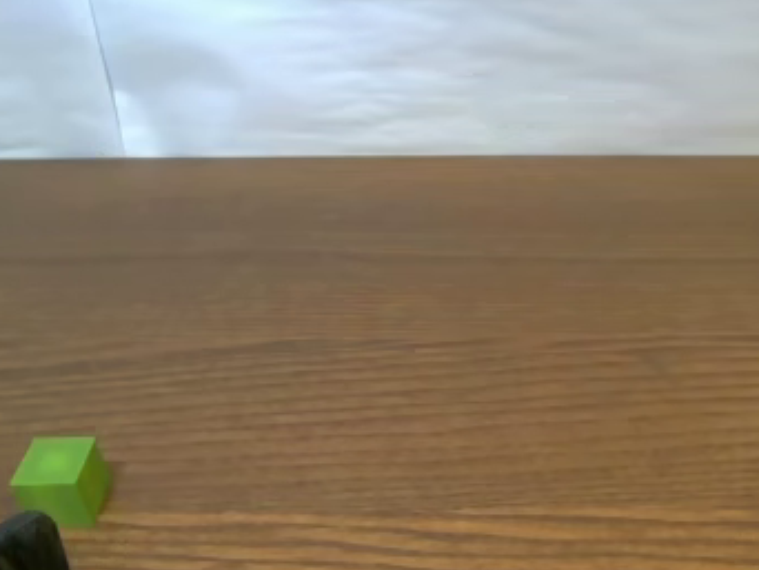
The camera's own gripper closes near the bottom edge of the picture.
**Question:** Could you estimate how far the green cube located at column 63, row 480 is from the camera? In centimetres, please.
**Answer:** 28.8

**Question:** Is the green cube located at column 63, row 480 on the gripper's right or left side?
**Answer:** left

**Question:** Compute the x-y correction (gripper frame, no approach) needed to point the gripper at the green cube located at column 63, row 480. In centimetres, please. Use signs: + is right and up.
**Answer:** (-14.2, -11.3)

